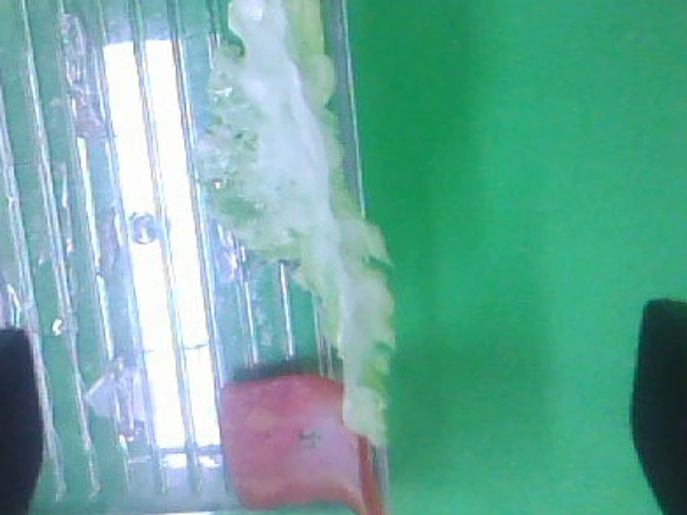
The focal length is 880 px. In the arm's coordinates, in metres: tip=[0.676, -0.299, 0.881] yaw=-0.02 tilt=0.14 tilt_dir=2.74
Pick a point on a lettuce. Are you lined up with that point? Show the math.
Lettuce: pixel (267, 153)
Where the gripper would land: (347, 243)
Gap right in the image ≈ -0.030 m
Gap up in the image ≈ -0.013 m, after correcting for the viewing angle (in raw pixels, the point is above the landing spot)
Image right, in the arm's axes = (cos(yaw), sin(yaw)) = (cos(-0.02), sin(-0.02)) = (1.000, -0.020)
Image up, in the arm's axes = (-sin(yaw), cos(yaw)) = (0.020, 1.000)
Move = gap right × image right + gap up × image up = -0.030 × (1.000, -0.020) + (-0.013) × (0.020, 1.000) = (-0.030, -0.012) m
New position = tip + move = (0.676, -0.299) + (-0.030, -0.012) = (0.646, -0.311) m
Distance to move = √((-0.030)² + (-0.012)²) = 0.032 m
Lined up (within 0.02 m)? 0.032 ≥ 0.02, so no
